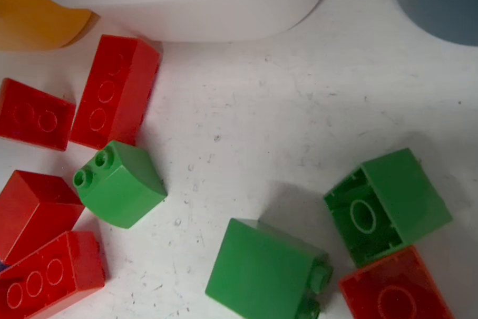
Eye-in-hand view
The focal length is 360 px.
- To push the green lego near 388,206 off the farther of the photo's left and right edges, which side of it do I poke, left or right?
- right
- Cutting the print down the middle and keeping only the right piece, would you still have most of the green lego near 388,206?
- yes
